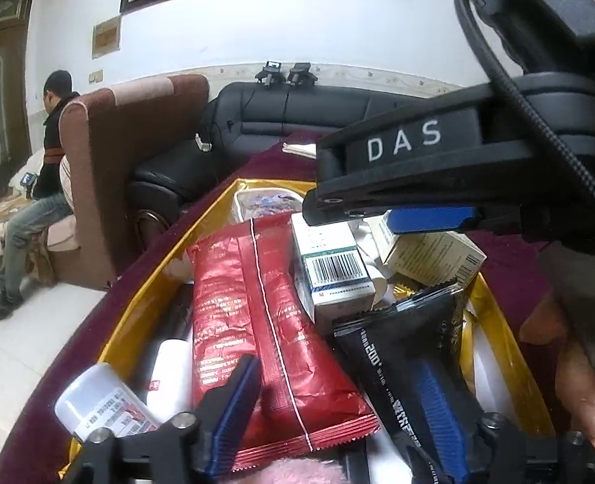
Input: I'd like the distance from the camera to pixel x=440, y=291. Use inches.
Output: Its depth is about 5.9 in.
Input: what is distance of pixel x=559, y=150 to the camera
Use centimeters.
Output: Depth: 4.1 cm.
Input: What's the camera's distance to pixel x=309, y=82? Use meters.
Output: 1.503 m.
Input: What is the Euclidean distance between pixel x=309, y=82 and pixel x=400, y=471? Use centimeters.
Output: It comes to 170.0 cm.
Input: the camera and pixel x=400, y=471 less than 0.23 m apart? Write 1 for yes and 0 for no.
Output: 1
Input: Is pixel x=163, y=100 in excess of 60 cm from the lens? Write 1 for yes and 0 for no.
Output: 1
